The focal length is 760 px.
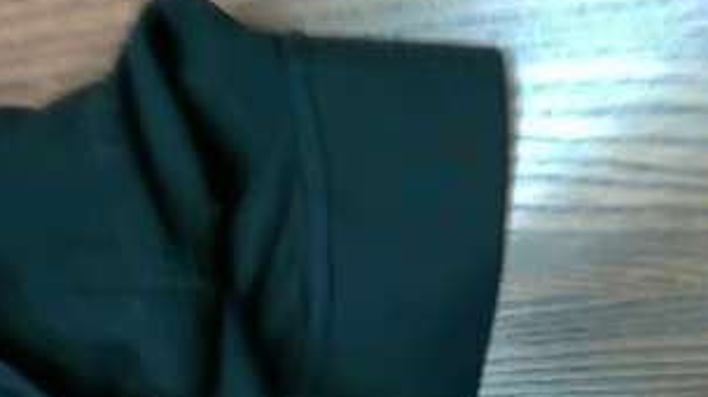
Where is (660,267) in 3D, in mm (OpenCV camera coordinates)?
(95, 21, 227)

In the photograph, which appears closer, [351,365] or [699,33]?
[699,33]

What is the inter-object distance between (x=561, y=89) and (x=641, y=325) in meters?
0.078

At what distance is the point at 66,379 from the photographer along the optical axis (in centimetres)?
24.2

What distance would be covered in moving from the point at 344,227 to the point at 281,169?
0.028 meters

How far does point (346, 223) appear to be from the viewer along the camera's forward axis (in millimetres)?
253

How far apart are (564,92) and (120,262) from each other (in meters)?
0.143

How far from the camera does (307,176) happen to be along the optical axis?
0.250m

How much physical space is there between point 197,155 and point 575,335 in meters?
0.130

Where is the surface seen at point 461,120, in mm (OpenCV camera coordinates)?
(34, -24, 241)

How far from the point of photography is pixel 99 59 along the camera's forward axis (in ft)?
0.928

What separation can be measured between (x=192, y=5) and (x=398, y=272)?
10.2 centimetres

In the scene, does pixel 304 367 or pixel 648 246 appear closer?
pixel 648 246

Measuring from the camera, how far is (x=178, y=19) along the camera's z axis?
0.231 metres

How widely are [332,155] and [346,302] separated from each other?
0.049 metres

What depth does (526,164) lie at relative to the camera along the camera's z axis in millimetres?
238

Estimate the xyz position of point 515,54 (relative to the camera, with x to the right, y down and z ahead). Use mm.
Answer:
(50, -44, 236)

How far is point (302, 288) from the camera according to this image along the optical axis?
0.842 feet

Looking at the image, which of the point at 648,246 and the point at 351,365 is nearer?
the point at 648,246

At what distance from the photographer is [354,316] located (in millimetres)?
254

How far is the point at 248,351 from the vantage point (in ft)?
0.794
